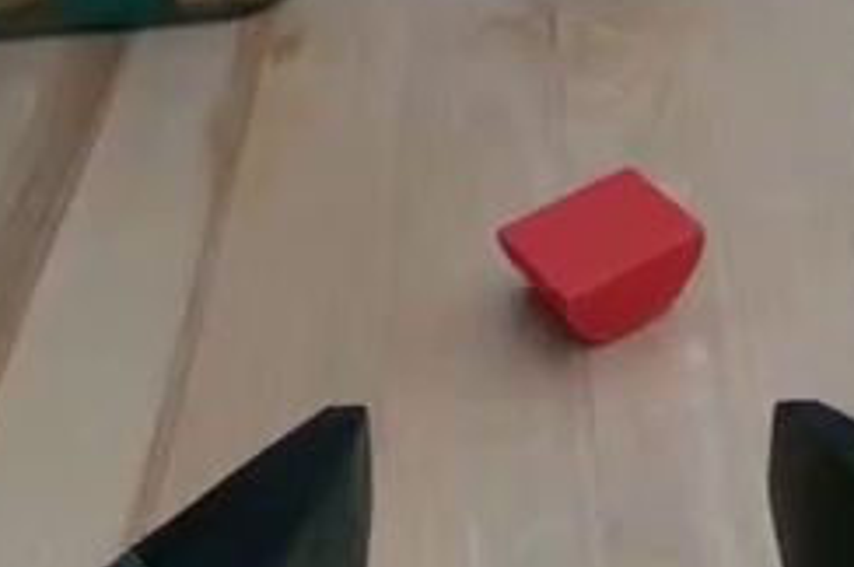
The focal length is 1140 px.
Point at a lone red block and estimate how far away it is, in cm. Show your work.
Position in the image: (596, 253)
Endpoints: (533, 296), (695, 214)
Apparent size = √((695 - 533)² + (296 - 214)²) = 182 px
True size ≈ 4.2 cm
Distance from the camera = focal length · true size / apparent size = 1140 · 4.2 / 182 = 26.3 cm
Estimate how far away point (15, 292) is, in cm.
29.8
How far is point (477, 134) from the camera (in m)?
0.33
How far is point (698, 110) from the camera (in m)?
0.32
